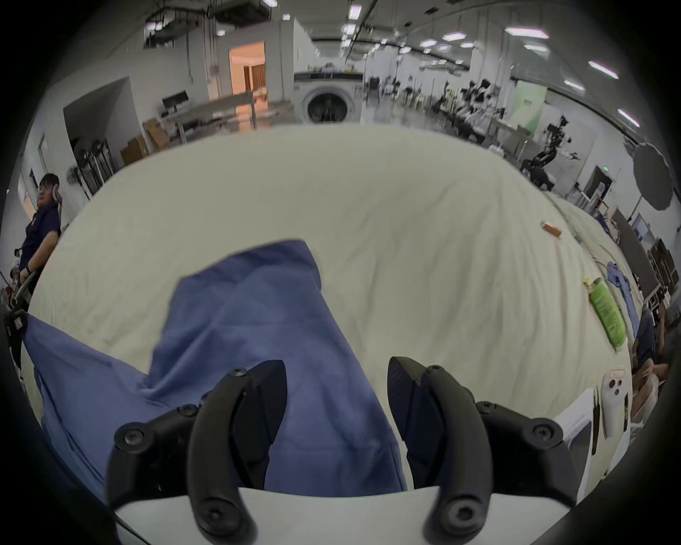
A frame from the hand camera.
In camera coordinates, the point at column 421, row 321 has a depth of 0.172 m.
The camera's distance to the point at column 308, row 195 comes out to 0.283 m.
The estimated depth of the point at column 229, row 153 from the camera is 0.424 m.
The point at column 265, row 269 sits 0.230 m from the camera.
The depth of the point at column 267, row 219 is 0.250 m.
